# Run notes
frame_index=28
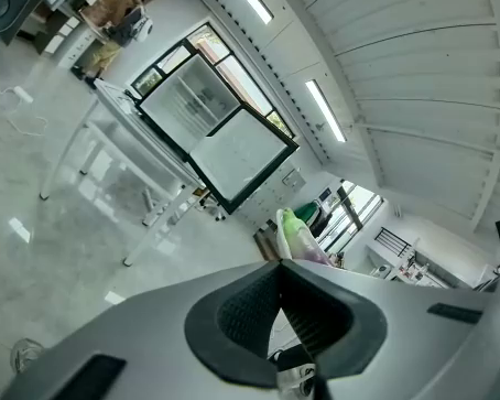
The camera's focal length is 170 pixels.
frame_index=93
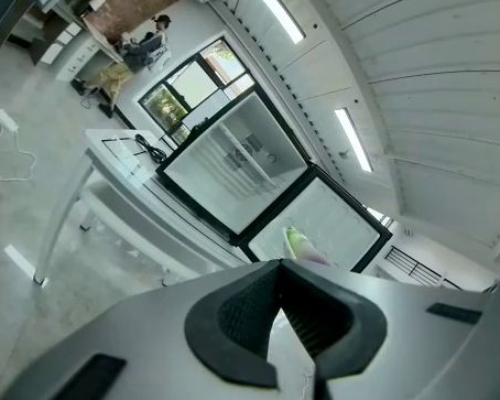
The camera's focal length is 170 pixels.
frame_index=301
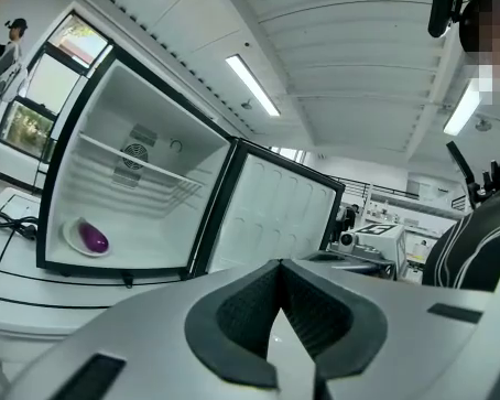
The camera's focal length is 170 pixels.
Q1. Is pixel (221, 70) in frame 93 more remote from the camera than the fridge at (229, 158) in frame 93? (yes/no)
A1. Yes.

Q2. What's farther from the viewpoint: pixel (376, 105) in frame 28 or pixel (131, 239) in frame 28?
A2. Pixel (376, 105) in frame 28 is the farther one.

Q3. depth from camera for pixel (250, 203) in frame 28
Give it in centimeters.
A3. Depth: 409cm.

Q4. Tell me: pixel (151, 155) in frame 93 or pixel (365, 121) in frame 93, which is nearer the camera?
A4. Pixel (151, 155) in frame 93 sits closer.

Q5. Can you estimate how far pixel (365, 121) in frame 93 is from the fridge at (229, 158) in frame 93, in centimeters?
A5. Roughly 244cm.

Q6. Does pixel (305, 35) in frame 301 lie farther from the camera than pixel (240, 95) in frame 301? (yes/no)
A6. No.

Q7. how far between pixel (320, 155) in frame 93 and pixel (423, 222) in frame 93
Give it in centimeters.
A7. About 278cm apart.

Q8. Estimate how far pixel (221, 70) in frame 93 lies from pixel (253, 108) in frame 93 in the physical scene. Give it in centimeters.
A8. Roughly 343cm in a straight line.

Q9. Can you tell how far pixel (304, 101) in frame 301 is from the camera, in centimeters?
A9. I'd say 239cm.

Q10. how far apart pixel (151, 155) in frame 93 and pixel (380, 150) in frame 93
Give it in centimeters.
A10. About 277cm.

